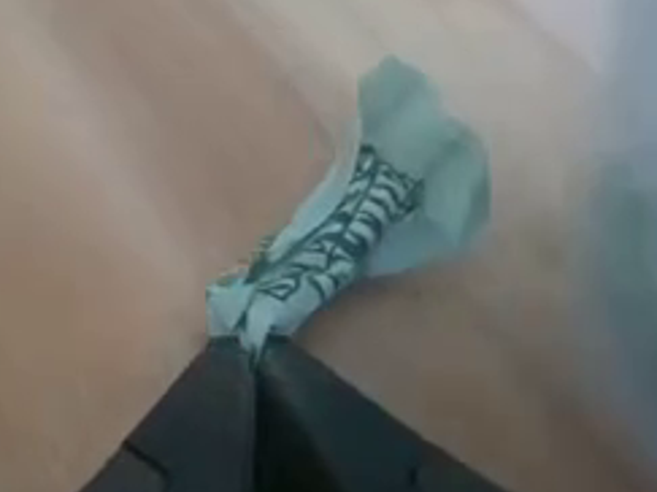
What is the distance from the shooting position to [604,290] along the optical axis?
0.130 meters

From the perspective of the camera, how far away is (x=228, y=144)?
0.140m

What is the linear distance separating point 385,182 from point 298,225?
0.047ft

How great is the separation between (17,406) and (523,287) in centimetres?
7.4

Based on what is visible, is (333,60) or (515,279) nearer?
(515,279)

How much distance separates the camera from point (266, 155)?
14.0 centimetres

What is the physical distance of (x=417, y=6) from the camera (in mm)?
171

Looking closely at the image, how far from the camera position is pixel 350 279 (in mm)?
125

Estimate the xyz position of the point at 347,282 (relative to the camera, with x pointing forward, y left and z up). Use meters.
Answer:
(0.125, -0.002, -0.005)

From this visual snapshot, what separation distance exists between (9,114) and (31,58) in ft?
0.045

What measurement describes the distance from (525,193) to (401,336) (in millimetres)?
37

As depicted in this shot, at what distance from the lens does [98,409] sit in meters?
0.109

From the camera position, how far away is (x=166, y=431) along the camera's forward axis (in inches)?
3.04

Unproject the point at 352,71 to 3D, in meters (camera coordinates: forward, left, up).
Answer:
(0.156, -0.004, 0.031)

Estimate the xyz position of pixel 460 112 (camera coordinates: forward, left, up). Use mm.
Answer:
(155, -22, 23)

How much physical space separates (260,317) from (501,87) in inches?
2.82

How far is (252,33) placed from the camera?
0.157 metres

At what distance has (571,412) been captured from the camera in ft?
0.409

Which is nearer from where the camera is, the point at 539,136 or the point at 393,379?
the point at 393,379

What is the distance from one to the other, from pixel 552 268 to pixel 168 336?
5.9cm
